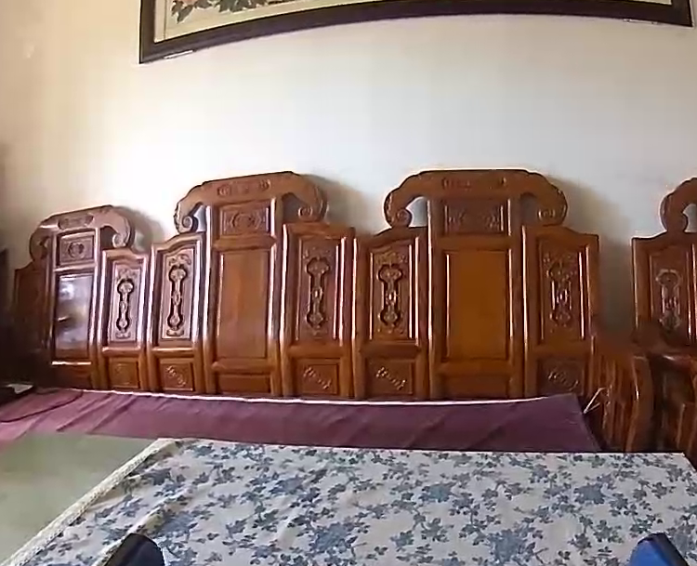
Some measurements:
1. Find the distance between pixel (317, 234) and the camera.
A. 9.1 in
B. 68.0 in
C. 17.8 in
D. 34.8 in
B
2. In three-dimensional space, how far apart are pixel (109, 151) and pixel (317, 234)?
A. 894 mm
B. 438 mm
A
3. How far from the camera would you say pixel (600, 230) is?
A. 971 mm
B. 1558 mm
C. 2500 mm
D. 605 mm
B
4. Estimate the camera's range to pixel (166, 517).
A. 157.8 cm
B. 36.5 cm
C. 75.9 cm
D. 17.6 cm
C
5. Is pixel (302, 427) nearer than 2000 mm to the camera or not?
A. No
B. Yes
B
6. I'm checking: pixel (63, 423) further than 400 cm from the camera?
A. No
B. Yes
A
